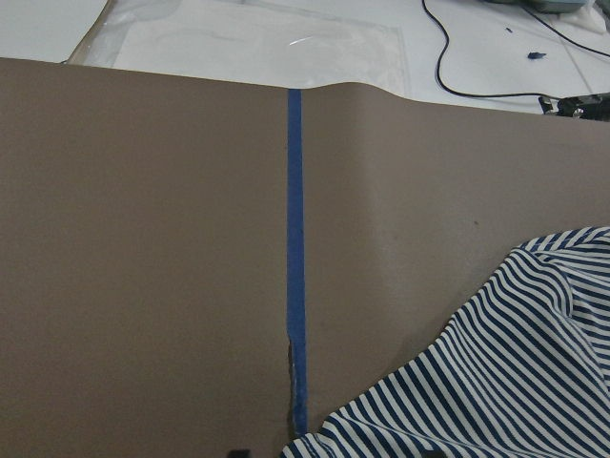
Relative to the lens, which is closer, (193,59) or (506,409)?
(506,409)

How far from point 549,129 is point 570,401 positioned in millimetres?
170

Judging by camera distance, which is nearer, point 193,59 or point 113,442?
point 113,442

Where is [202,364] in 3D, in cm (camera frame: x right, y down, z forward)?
(-4.5, 5.8, 19.3)

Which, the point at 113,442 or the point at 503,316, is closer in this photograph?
the point at 113,442

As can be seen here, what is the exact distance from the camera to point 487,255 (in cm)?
22.9

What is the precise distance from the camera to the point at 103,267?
217mm

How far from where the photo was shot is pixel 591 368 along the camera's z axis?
0.20 m

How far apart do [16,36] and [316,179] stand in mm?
426

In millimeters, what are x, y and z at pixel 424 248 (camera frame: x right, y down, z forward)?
(62, 9, 229)

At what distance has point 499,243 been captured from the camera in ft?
0.77

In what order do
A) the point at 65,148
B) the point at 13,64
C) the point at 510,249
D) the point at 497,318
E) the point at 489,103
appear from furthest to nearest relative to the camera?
the point at 489,103 → the point at 13,64 → the point at 65,148 → the point at 510,249 → the point at 497,318

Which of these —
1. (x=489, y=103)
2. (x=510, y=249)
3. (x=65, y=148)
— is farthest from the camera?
(x=489, y=103)

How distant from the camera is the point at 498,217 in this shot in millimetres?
243

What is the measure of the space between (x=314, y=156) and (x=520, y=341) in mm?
145

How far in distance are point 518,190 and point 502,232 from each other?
0.03m

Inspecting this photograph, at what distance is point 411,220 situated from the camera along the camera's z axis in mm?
238

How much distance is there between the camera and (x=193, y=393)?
0.612 feet

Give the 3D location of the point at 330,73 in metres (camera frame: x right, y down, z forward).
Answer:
(0.026, -0.164, 0.462)

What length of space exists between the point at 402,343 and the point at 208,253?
10.4 centimetres

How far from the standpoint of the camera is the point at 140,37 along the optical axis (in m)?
0.48

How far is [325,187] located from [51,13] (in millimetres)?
446

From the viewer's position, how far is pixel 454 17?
0.53 metres
